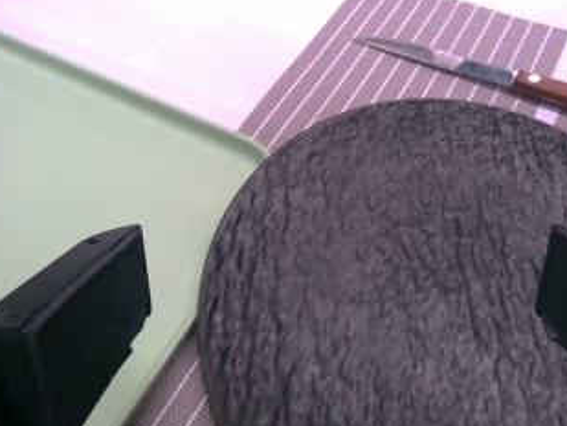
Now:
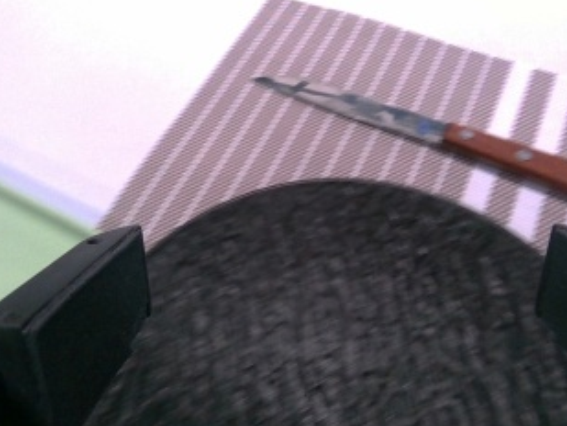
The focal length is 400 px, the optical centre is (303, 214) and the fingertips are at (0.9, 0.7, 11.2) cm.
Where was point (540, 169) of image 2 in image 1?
out of view
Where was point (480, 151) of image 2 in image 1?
[546, 90]
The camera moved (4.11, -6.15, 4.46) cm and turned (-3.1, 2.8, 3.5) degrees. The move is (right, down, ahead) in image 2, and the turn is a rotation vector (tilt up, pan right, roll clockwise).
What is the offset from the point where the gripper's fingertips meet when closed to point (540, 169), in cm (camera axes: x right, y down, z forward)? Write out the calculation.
Same point in image 1: out of view, so can't triangulate
Depth by eye ≈ 17.5 cm
Right of the camera = (x − centre x) × depth ÷ focal length = (540 − 303) × 17.5 ÷ 400 = 10.4 cm
Down from the camera = (y − centre y) × depth ÷ focal length = (169 − 214) × 17.5 ÷ 400 = -2.0 cm
Offset = (right, down, depth) − fingertips = (10.4, -2.0, 17.5) − (0.9, 0.7, 11.2) = (9.5, -2.7, 6.3) cm
Between the fingers? no
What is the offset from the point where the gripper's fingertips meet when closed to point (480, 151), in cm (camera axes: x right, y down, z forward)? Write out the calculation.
Same point in image 1: (546, 90)
Lens distortion: small
With the camera's turn undone = (546, 90) rotated by (3.1, -2.8, -3.5) degrees = (516, 56)
Parallax in y = 56 − 151 = -95 px
Pixels from centre = 56 − 214 = -158 px
Depth = (focal length × move down − pixels from centre × move ahead) ÷ parallax = (400 × (-6.15) − (-158) × 4.46) ÷ (-95) = (-2460 − (-704.68)) ÷ (-95) = -1755.32 ÷ (-95) = 18.5 cm
Right of the camera = (x − centre x) × depth ÷ focal length = (480 − 303) × 18.5 ÷ 400 = 8.2 cm
Down from the camera = (y − centre y) × depth ÷ focal length = (151 − 214) × 18.5 ÷ 400 = -2.9 cm
Offset = (right, down, depth) − fingertips = (8.2, -2.9, 18.5) − (0.9, 0.7, 11.2) = (7.3, -3.6, 7.3) cm
Between the fingers? no
